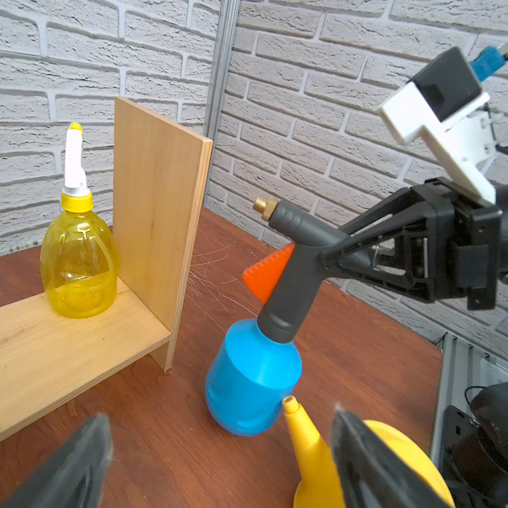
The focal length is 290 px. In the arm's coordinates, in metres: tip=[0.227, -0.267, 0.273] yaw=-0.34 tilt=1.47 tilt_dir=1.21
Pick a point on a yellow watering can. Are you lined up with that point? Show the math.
Yellow watering can: pixel (318, 492)
Where the gripper would land if it went straight down: below the picture
Error right in the picture: about 0.125 m
Error up in the picture: about 0.059 m
Picture right, in the arm's axes = (cos(yaw), sin(yaw)) = (cos(-0.34), sin(-0.34)) = (0.943, -0.333)
Picture up, in the arm's axes = (-sin(yaw), cos(yaw)) = (0.333, 0.943)
Move = error right * picture right + error up * picture up = 0.125 * (0.943, -0.333) + 0.059 * (0.333, 0.943) = (0.138, 0.014) m
New position = tip + move = (0.227, -0.267) + (0.138, 0.014) = (0.365, -0.253) m
Distance to move = sqrt(0.138^2 + 0.014^2) = 0.139 m
Lined up (within 0.02 m)? 0.139 >= 0.02, so no
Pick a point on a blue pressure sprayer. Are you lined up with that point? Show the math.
Blue pressure sprayer: pixel (256, 369)
Where the gripper would land if it went straight down: below the picture
Error right in the picture: about 0.060 m
Error up in the picture: about 0.136 m
Picture right, in the arm's axes = (cos(yaw), sin(yaw)) = (cos(-0.34), sin(-0.34)) = (0.943, -0.333)
Picture up, in the arm's axes = (-sin(yaw), cos(yaw)) = (0.333, 0.943)
Move = error right * picture right + error up * picture up = 0.060 * (0.943, -0.333) + 0.136 * (0.333, 0.943) = (0.102, 0.108) m
New position = tip + move = (0.227, -0.267) + (0.102, 0.108) = (0.329, -0.159) m
Distance to move = sqrt(0.102^2 + 0.108^2) = 0.149 m
Lined up (within 0.02 m)? 0.149 >= 0.02, so no
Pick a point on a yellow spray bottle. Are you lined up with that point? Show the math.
Yellow spray bottle: pixel (78, 251)
Where the gripper would land if it went straight down: below the picture
Error right in the picture: about -0.144 m
Error up in the picture: about 0.218 m
Picture right, in the arm's axes = (cos(yaw), sin(yaw)) = (cos(-0.34), sin(-0.34)) = (0.943, -0.333)
Picture up, in the arm's axes = (-sin(yaw), cos(yaw)) = (0.333, 0.943)
Move = error right * picture right + error up * picture up = -0.144 * (0.943, -0.333) + 0.218 * (0.333, 0.943) = (-0.063, 0.254) m
New position = tip + move = (0.227, -0.267) + (-0.063, 0.254) = (0.164, -0.013) m
Distance to move = sqrt((-0.063)^2 + 0.254^2) = 0.262 m
Lined up (within 0.02 m)? 0.262 >= 0.02, so no
